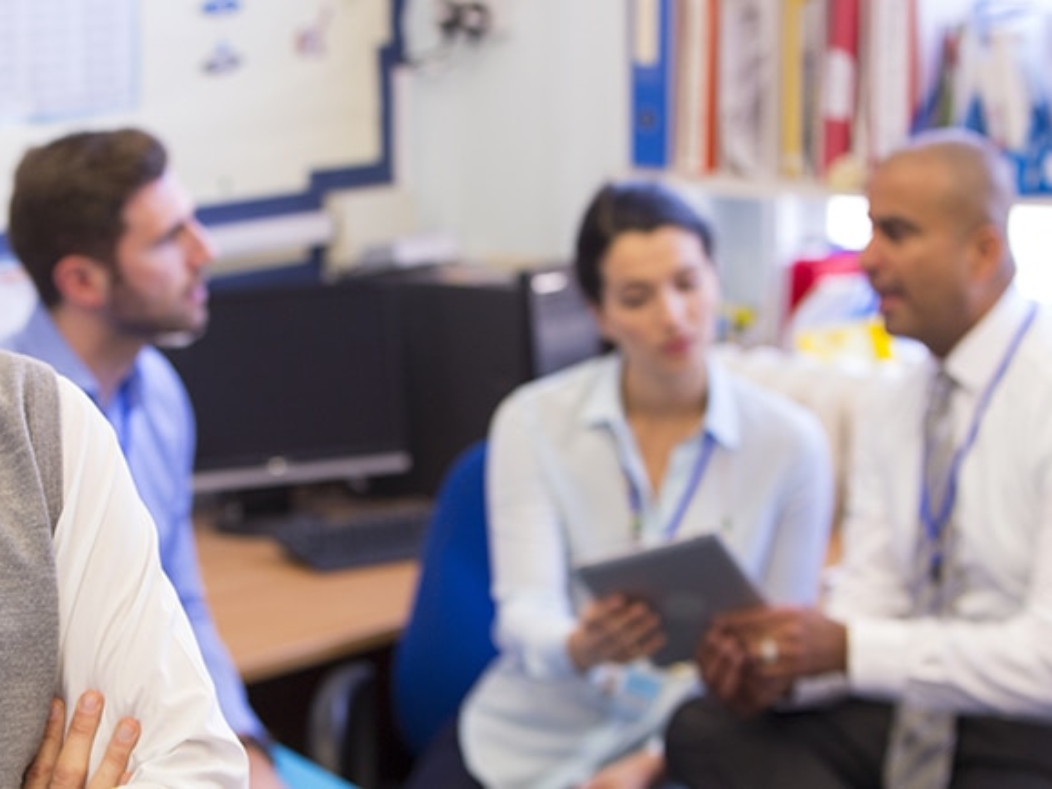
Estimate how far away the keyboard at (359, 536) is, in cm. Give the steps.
Edges: (274, 535), (427, 523)
True size ≈ 28.2 cm
Size in pixels = sqrt((427 - 274)^2 + (535 - 523)^2) = 153 px
Focal length ≈ 1910 px
Distance = focal length * true size / size in pixels = 1910 * 28.2 / 153 = 352.0 cm
